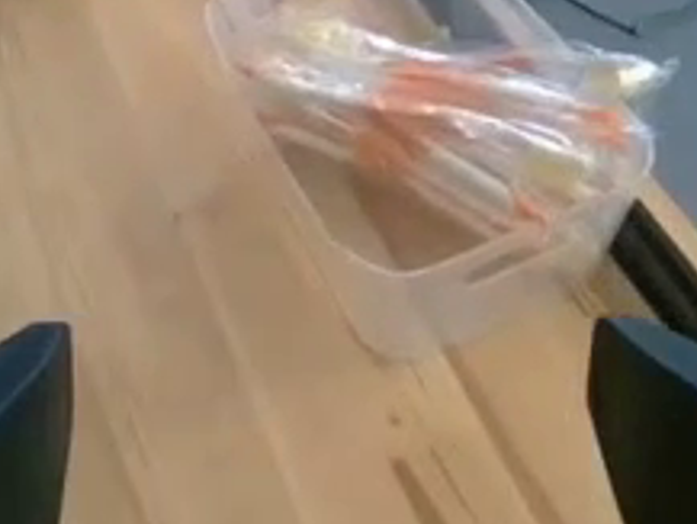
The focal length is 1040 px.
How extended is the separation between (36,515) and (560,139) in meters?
0.350

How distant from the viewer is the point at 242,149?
55.2cm

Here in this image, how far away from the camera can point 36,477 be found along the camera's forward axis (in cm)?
9.2

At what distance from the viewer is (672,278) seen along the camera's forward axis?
0.479 m

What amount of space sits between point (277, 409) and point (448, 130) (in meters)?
0.143

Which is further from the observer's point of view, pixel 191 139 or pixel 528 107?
pixel 191 139

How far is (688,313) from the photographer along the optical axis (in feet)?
1.544

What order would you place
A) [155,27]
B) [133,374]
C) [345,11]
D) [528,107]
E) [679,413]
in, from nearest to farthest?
[679,413] → [528,107] → [133,374] → [345,11] → [155,27]

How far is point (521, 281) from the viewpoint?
45.7 centimetres

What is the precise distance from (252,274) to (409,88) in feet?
0.391

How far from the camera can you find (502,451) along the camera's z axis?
45.2cm

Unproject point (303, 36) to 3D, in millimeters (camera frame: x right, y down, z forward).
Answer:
(-23, -110, 503)

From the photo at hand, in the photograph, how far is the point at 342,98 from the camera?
1.537ft

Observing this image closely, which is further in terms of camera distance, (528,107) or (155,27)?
(155,27)

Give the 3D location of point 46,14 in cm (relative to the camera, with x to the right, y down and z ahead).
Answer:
(-18.7, -15.3, 61.8)

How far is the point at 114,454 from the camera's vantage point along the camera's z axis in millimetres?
452

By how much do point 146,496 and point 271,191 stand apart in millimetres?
170
